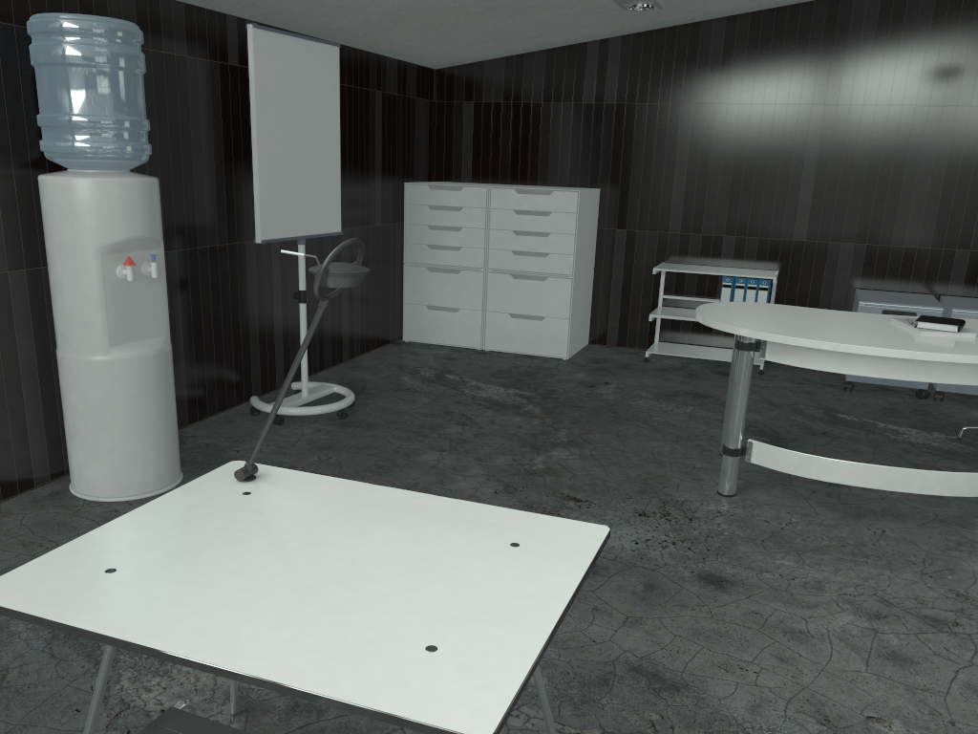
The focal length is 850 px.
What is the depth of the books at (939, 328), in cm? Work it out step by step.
Opposite edges: (894, 324), (972, 330)
Actual span ≈ 31.9 cm
Span in the image = √((972 − 894)² + (330 − 324)²) = 78 px
Distance from the camera = focal length × actual span ÷ span in the image = 850 × 31.9 ÷ 78 = 347.6 cm
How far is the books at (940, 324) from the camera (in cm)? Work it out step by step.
Opposite edges: (915, 321), (964, 326)
Actual span ≈ 19.5 cm
Span in the image = √((964 − 915)² + (326 − 321)²) = 49 px
Distance from the camera = focal length × actual span ÷ span in the image = 850 × 19.5 ÷ 49 = 338.3 cm
